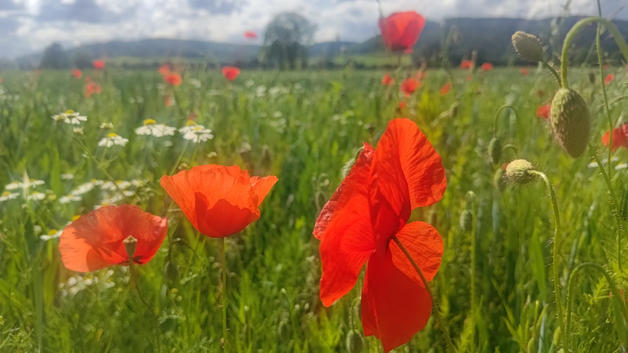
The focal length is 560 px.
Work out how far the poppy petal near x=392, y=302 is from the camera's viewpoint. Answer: 21.9 cm
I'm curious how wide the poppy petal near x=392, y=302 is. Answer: 3.7 cm
